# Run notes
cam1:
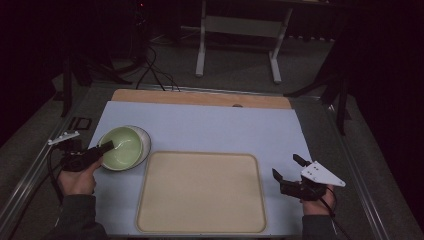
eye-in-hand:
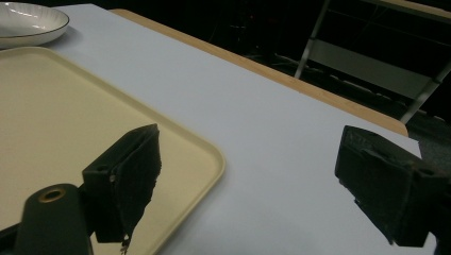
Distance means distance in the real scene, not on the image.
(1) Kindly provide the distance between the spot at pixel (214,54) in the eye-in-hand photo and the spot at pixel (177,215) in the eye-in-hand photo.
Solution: Approximately 41.5 centimeters.
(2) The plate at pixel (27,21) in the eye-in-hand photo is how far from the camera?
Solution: Approximately 44.5 centimeters.
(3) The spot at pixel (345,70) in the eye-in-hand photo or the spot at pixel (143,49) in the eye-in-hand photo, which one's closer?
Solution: The spot at pixel (143,49) in the eye-in-hand photo.
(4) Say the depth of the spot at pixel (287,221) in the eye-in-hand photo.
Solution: Approximately 22.2 centimeters.
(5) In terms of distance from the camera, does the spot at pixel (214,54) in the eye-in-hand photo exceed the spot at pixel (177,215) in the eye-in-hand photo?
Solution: Yes.
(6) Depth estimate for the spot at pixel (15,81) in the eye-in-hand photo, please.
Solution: Approximately 30.7 centimeters.
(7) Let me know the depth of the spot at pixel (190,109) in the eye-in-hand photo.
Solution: Approximately 33.2 centimeters.
